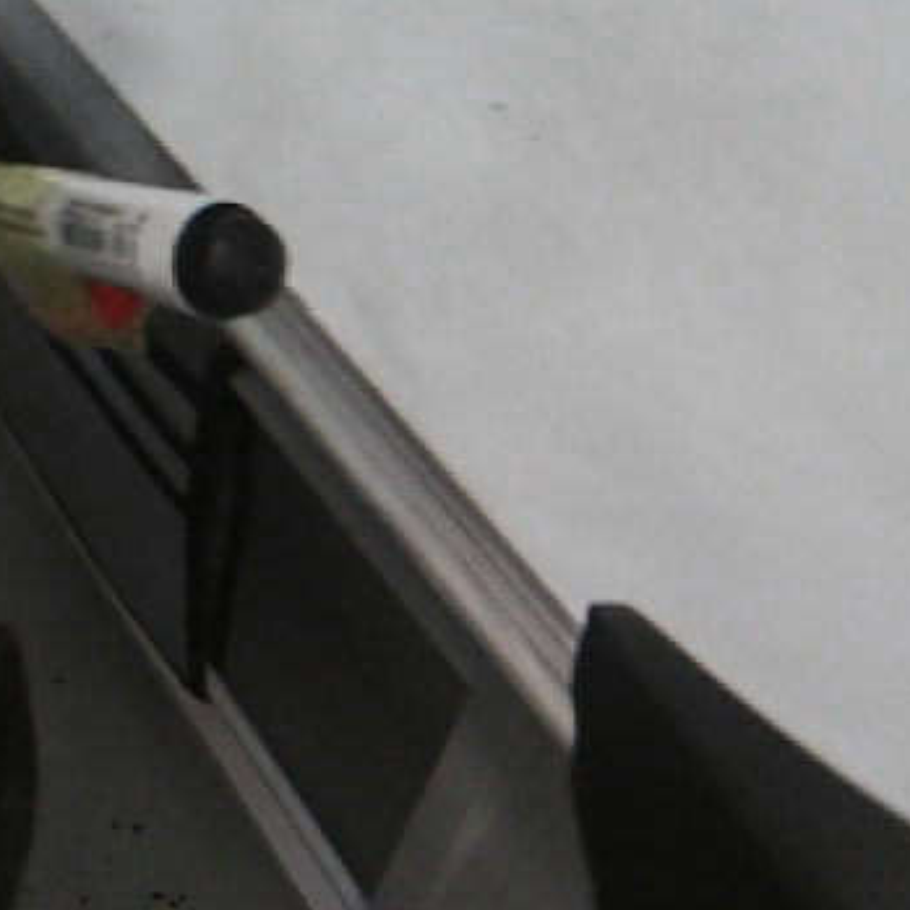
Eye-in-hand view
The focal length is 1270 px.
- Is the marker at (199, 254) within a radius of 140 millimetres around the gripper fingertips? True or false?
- True.
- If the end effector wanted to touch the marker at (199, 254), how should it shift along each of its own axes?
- 14 millimetres to the left, 27 millimetres up, 57 millimetres forward.
